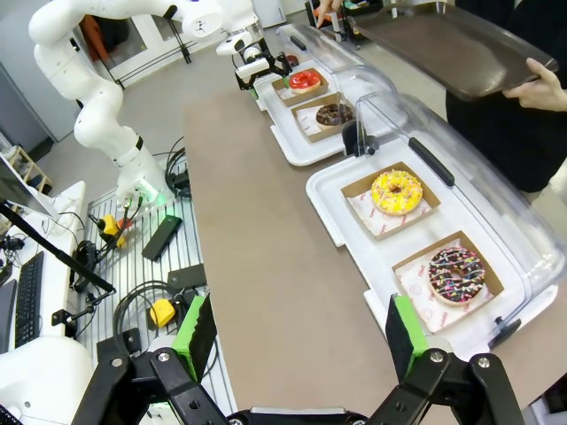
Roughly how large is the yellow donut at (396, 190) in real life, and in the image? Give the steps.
Actual span ≈ 9.6 cm
Opposite edges: (371, 192), (422, 192)
Apparent span = 422 - 371 = 51 px
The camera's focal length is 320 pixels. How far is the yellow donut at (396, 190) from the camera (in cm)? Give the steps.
Depth = focal length × actual span / apparent span = 320 × 9.6 / 51 = 60.2 cm
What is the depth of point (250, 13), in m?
0.65
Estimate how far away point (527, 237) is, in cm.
31.3
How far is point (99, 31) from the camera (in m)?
3.04
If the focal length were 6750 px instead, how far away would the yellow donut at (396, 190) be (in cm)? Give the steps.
Depth = focal length × actual span / apparent span = 6750 × 9.6 / 51 = 1270.6 cm
